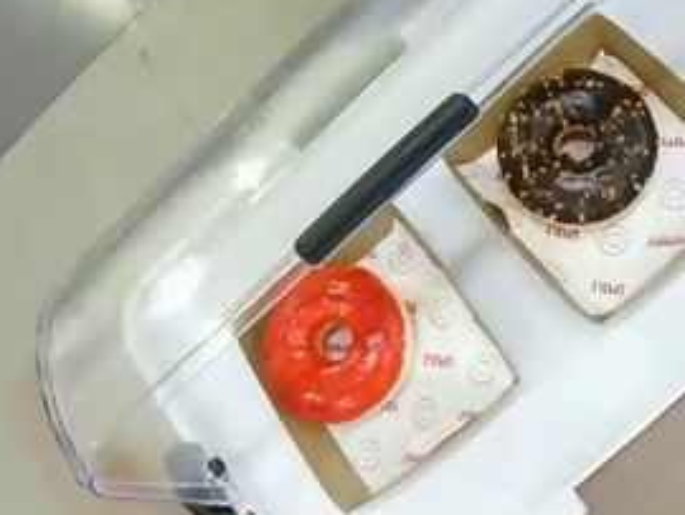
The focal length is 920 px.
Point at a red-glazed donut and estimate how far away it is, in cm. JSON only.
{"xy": [336, 346], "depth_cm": 53.4}
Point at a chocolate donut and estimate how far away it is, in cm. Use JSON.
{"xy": [579, 140], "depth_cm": 52.1}
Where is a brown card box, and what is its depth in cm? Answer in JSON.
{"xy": [653, 67], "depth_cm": 51.6}
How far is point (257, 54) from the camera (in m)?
1.730
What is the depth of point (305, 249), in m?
0.366
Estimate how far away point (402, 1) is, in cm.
42.2
